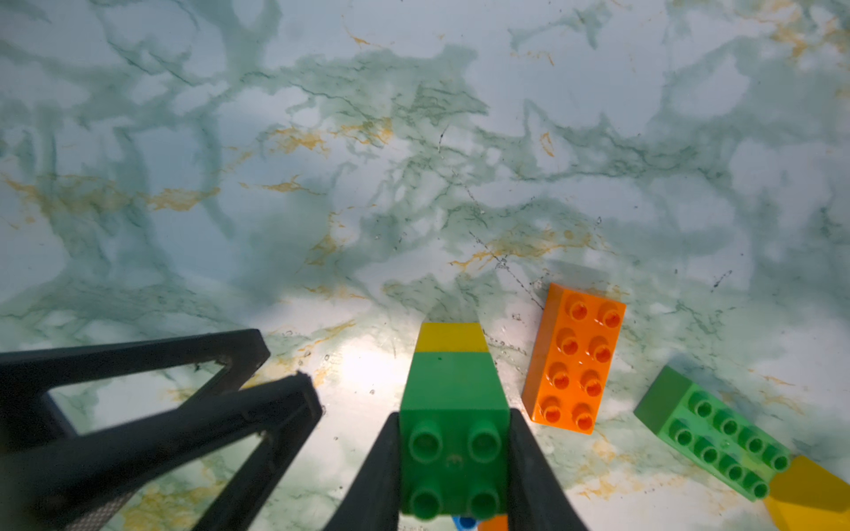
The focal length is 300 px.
Compare the depth of the marbled tabletop at (322, 137) and the green square brick at (453, 404); which is closer to the camera? Format: JSON

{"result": "green square brick"}

Would you mind estimating how wide the green oblong brick at (713, 437) is (cm)? Roughly is fine. Format: JSON

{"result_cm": 3}

